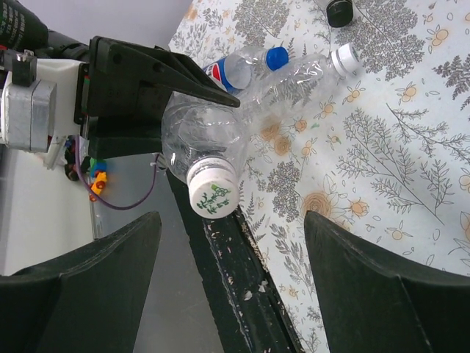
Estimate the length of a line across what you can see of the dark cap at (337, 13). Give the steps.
Actual size ≈ 3.1 cm
Endpoints: (326, 13), (352, 13)
Apparent size = 352 − 326 = 26 px
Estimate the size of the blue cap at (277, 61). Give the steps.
Actual size ≈ 2.9 cm
Endpoints: (277, 47), (277, 69)
Apparent size = 69 − 47 = 22 px
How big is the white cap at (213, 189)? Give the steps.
Actual size ≈ 3.7 cm
Endpoints: (208, 157), (218, 217)
Apparent size = √((218 − 208)² + (217 − 157)²) = 61 px
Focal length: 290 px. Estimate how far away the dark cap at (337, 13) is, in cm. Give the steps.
Depth = focal length × actual size ÷ apparent size = 290 × 3.1 ÷ 26 = 34.6 cm
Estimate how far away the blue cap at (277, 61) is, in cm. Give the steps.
Depth = focal length × actual size ÷ apparent size = 290 × 2.9 ÷ 22 = 38.2 cm
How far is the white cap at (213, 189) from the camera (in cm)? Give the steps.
Depth = focal length × actual size ÷ apparent size = 290 × 3.7 ÷ 61 = 17.6 cm
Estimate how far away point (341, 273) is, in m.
0.098
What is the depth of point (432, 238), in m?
0.265
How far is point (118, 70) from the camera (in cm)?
21.6
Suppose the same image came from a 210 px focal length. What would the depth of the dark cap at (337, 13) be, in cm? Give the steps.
Depth = focal length × actual size ÷ apparent size = 210 × 3.1 ÷ 26 = 25.0 cm
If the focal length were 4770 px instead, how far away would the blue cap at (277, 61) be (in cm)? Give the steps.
Depth = focal length × actual size ÷ apparent size = 4770 × 2.9 ÷ 22 = 628.8 cm
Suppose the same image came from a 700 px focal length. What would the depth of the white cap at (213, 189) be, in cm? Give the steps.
Depth = focal length × actual size ÷ apparent size = 700 × 3.7 ÷ 61 = 42.5 cm
